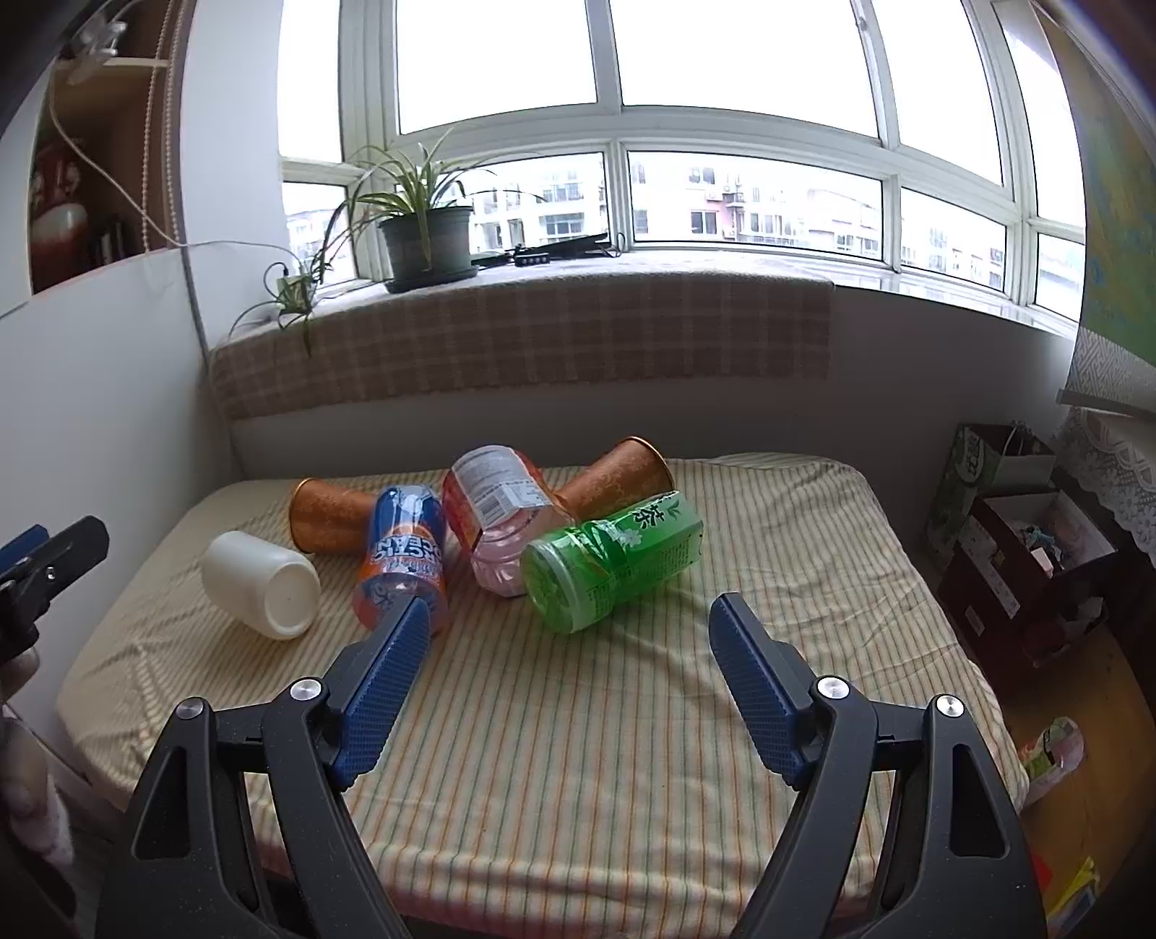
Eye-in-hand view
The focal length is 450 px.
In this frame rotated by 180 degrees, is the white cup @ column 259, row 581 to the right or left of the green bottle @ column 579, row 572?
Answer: Right.
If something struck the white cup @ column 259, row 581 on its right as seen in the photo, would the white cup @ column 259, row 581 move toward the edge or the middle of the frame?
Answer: The edge.
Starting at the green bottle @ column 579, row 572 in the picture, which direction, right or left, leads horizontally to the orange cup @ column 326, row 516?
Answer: Left.
